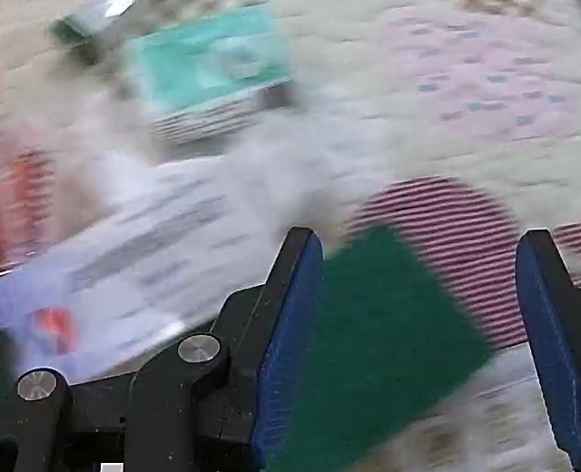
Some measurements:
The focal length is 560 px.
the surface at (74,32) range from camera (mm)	249
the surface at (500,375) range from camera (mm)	211
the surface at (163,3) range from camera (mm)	281
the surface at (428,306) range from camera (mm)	194
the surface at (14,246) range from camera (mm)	196
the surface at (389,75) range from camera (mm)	267
